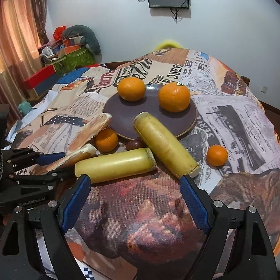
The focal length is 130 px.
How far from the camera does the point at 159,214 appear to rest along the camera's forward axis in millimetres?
135

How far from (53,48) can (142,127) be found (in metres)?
1.951

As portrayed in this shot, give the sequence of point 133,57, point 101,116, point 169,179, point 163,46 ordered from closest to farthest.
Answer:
point 169,179, point 101,116, point 163,46, point 133,57

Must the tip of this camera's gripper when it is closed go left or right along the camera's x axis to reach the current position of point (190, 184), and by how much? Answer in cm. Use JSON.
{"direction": "right", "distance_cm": 4.4}

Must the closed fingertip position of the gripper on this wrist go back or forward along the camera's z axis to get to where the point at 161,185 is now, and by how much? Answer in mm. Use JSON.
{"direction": "forward", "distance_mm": 36}

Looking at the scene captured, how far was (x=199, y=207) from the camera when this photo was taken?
7.2 cm

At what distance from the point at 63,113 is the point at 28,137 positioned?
127 millimetres

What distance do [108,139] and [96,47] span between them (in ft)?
5.479

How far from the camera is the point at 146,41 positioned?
3.887 feet

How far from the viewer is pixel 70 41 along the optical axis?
113.6 centimetres

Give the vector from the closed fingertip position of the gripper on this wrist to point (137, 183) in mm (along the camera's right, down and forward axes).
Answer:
(1, 18, 41)

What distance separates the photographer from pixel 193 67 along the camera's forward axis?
46.2cm

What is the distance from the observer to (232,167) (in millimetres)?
172

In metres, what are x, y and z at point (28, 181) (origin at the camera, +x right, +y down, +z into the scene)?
(-0.128, 0.047, 0.109)

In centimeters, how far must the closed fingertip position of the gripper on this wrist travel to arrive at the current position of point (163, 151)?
5.3

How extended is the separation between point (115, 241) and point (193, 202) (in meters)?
0.099

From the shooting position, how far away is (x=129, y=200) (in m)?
0.152

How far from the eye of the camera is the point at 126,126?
9.71 inches

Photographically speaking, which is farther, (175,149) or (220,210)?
(175,149)

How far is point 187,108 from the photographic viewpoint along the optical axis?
26.6cm

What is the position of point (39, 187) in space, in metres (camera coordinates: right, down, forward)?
(-0.111, 0.052, 0.110)

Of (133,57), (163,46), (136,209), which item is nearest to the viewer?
(136,209)

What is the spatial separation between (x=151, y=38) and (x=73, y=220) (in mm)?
1599

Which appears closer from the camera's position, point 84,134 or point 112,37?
point 84,134

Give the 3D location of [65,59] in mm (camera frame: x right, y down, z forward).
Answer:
(-844, -930, 1151)

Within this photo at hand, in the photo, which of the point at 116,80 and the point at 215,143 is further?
the point at 116,80

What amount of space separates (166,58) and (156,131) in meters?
0.505
